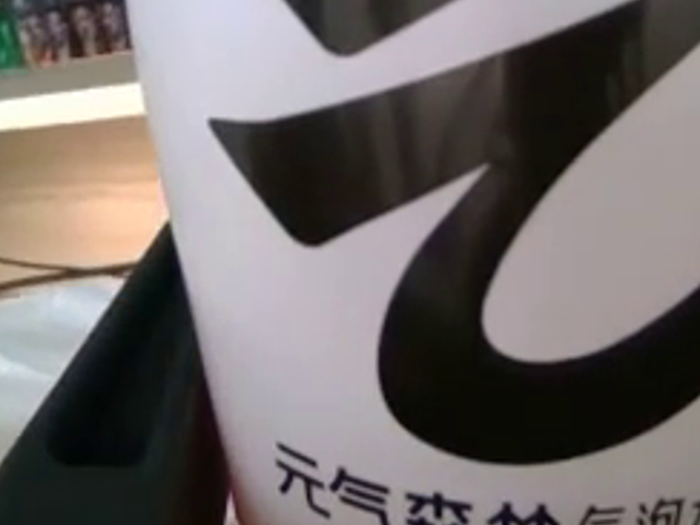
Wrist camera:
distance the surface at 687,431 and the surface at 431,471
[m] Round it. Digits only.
0.02
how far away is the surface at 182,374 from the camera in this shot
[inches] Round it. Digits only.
4
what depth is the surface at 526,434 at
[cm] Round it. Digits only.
7
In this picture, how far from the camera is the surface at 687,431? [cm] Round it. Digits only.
7
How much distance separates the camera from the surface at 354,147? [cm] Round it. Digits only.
6
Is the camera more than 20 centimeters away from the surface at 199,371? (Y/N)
N
